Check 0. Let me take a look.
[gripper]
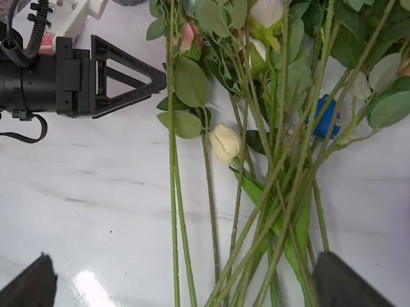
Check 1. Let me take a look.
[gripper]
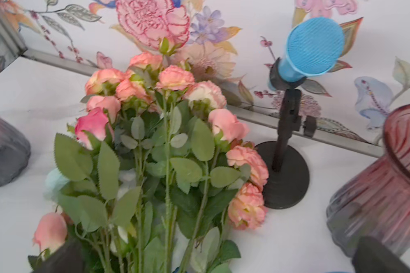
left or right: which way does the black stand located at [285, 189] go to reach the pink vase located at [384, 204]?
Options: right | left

right

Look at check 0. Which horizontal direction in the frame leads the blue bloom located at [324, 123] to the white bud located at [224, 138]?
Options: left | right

left

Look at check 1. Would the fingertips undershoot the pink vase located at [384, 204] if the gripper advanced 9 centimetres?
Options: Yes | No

Yes

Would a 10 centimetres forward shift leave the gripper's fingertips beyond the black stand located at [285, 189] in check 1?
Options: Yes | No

No

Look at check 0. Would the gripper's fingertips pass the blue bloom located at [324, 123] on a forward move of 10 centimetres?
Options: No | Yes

No

